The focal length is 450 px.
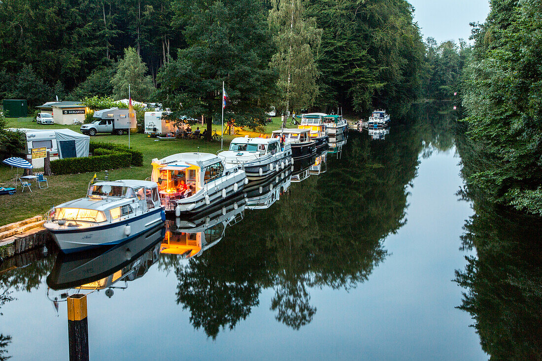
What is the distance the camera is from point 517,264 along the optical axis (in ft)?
51.3

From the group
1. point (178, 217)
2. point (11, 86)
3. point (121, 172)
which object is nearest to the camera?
point (178, 217)

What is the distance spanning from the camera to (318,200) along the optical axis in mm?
24672

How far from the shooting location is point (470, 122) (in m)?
23.8

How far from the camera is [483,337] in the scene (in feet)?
36.6

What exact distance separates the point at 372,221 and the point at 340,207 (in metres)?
2.60

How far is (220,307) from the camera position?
488 inches

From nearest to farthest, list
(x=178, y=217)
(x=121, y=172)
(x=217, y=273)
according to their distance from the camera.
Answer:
(x=217, y=273) < (x=178, y=217) < (x=121, y=172)

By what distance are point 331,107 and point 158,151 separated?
49305 mm

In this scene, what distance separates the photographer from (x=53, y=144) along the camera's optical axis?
2623 cm

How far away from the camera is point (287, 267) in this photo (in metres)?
15.3

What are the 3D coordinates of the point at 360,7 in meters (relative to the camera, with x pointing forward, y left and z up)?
(70.25, -14.01, 27.10)

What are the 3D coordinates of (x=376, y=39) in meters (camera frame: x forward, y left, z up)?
(71.00, -16.74, 22.31)

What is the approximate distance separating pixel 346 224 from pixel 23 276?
42.5ft

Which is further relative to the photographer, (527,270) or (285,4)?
(285,4)

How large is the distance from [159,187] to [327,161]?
20408 millimetres

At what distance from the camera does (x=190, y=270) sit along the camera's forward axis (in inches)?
576

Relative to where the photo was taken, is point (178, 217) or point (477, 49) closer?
point (178, 217)

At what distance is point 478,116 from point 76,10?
7279 centimetres

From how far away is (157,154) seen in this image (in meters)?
32.1

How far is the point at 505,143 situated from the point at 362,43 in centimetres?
5452

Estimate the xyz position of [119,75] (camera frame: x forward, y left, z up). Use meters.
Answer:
(66.00, 22.30, 15.45)

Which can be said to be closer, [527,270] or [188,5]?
[527,270]
